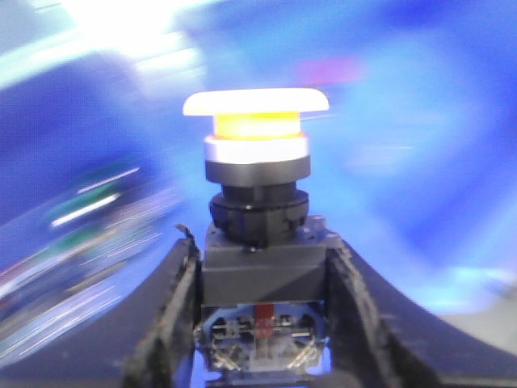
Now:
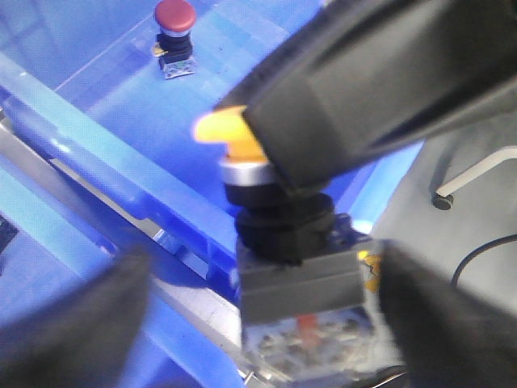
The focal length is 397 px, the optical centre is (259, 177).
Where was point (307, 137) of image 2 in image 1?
moved
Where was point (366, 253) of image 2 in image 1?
moved
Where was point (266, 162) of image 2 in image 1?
moved
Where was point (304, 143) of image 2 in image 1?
moved
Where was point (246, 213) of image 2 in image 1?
moved
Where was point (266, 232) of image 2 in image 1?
moved
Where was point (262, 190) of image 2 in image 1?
moved
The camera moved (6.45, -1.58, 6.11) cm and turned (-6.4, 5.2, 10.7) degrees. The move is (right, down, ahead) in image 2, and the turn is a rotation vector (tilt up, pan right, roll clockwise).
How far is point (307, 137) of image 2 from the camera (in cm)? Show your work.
In image 1: it moved, so can't triangulate
Depth by eye ≈ 11.0 cm
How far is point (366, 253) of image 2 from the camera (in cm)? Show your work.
In image 1: it moved, so can't triangulate
Depth by eye ≈ 10.9 cm
